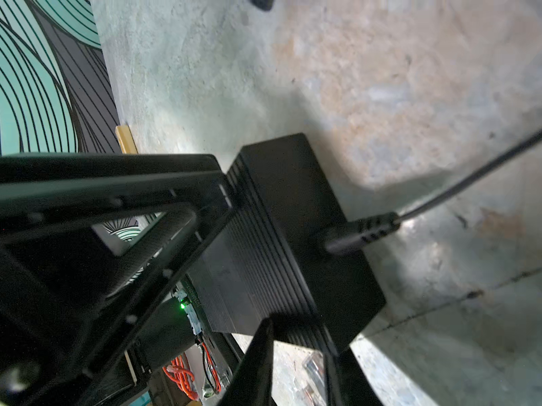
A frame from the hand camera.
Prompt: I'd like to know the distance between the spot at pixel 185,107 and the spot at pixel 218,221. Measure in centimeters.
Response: Roughly 11.8 cm.

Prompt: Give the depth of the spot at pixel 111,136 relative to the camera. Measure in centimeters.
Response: Roughly 44.7 cm.

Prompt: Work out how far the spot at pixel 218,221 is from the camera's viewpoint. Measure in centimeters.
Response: Roughly 8.5 cm.

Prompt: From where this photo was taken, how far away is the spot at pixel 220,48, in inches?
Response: Roughly 4.6 in.

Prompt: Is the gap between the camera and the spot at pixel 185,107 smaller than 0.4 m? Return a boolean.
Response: True

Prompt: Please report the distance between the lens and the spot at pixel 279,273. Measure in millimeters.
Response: Roughly 78 mm.

